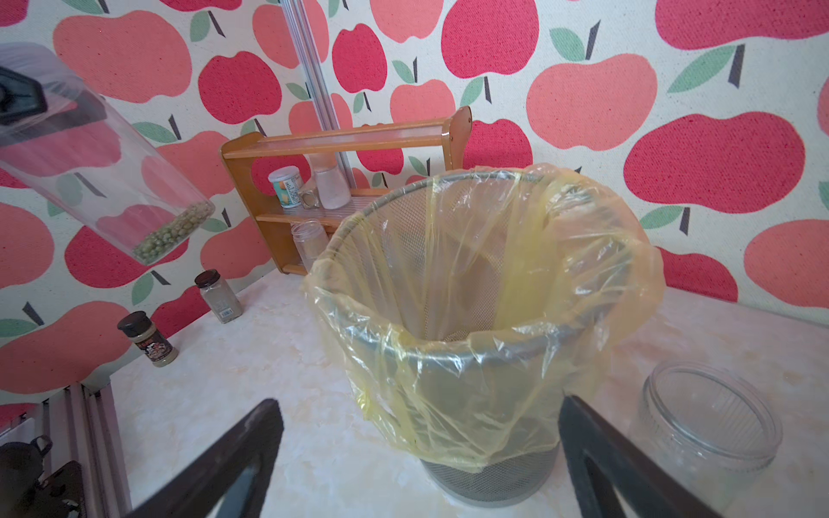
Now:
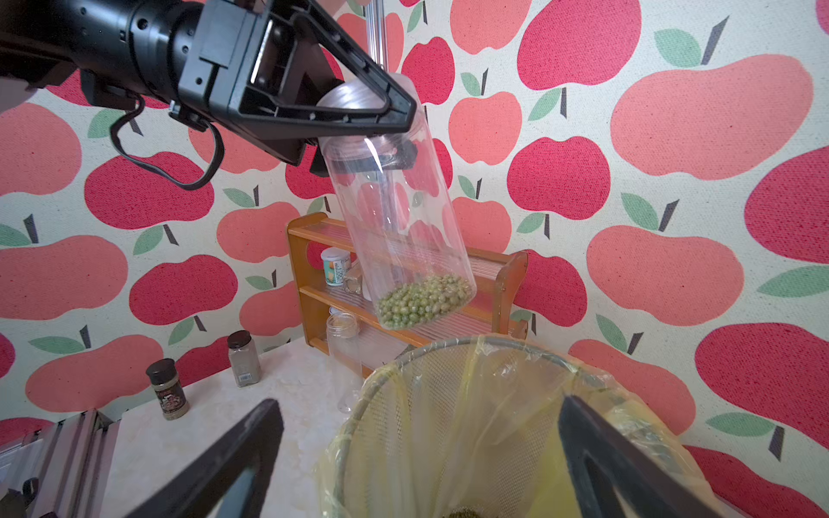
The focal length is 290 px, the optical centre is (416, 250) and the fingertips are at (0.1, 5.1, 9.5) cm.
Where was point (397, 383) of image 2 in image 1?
[366, 228]
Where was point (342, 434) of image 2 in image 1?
[323, 259]
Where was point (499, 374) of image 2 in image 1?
[457, 207]
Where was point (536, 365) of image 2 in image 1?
[486, 185]
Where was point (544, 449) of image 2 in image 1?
[504, 260]
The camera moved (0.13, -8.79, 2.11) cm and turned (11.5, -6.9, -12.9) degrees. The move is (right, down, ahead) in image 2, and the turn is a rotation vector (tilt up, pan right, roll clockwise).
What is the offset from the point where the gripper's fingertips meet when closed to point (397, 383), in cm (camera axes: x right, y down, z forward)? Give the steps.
Same point in image 1: (366, 228)
Lens distortion: small, but non-square pixels can throw off triangulation
Depth by eye: about 28.0 cm
Right of the camera: about -1.8 cm
Down from the camera: about 12.0 cm
From the fingertips = (right, down, depth) - fingertips = (-1.8, 12.0, 28.0) - (0.1, 5.1, 9.5) = (-1.9, 6.9, 18.5) cm
If I closed now, would that point be between the fingertips? no
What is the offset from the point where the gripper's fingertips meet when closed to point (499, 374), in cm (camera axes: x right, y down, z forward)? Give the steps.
Same point in image 1: (457, 207)
Lens distortion: small, but non-square pixels can throw off triangulation
Depth by eye: about 30.5 cm
Right of the camera: about 8.7 cm
Down from the camera: about 12.2 cm
From the fingertips = (right, down, depth) - fingertips = (8.7, 12.2, 30.5) - (0.1, 5.1, 9.5) = (8.6, 7.1, 21.0) cm
If I closed now, would that point be between the fingertips? no
